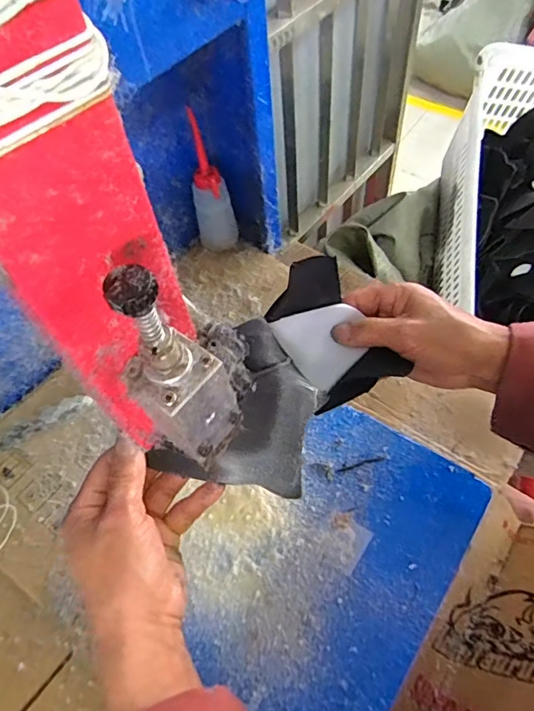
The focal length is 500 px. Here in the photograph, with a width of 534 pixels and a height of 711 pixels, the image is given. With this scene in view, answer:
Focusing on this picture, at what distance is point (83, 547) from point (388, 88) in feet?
3.478

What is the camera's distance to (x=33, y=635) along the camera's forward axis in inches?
18.08

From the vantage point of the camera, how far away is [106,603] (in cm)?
28.3

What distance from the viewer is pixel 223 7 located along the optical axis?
0.405 meters

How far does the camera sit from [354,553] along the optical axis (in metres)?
0.475

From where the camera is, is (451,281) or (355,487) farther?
(451,281)

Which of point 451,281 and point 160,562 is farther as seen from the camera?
point 451,281

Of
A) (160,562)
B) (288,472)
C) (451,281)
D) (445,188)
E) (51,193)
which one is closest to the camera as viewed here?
(51,193)

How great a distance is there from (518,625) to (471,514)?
0.111 metres

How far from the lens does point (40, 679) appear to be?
441 millimetres

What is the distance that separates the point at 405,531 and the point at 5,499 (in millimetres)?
411

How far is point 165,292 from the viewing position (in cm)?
22.9

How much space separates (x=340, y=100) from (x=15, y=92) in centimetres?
91.9

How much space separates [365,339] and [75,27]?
0.299 metres

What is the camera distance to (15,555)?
501mm

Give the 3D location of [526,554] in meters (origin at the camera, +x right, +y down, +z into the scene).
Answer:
(0.271, 0.208, 0.525)

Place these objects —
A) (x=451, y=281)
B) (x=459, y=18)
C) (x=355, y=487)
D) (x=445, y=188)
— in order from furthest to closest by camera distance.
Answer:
(x=459, y=18), (x=445, y=188), (x=451, y=281), (x=355, y=487)

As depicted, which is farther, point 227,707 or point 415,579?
point 415,579

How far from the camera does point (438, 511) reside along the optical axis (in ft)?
1.596

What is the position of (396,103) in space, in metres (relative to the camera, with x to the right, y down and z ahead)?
(0.279, -0.541, 1.083)

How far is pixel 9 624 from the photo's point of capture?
46.5cm

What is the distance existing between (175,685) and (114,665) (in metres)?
0.035

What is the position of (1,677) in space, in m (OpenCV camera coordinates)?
(-0.231, 0.281, 0.440)
